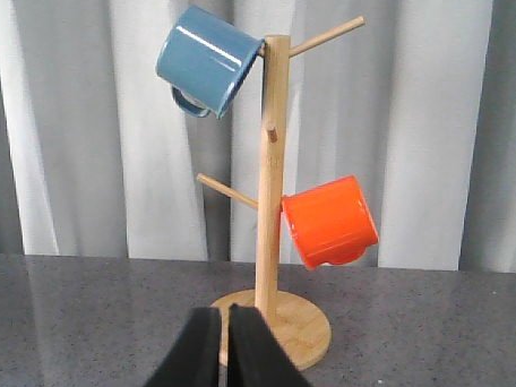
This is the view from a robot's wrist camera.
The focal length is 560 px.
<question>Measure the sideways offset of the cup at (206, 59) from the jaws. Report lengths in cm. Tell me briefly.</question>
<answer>From here, 1.8 centimetres left.</answer>
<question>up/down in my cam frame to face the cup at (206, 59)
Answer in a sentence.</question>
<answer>I'd say up.</answer>
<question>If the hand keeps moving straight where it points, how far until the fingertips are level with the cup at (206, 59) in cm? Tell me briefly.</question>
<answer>Something like 35.8 centimetres.</answer>
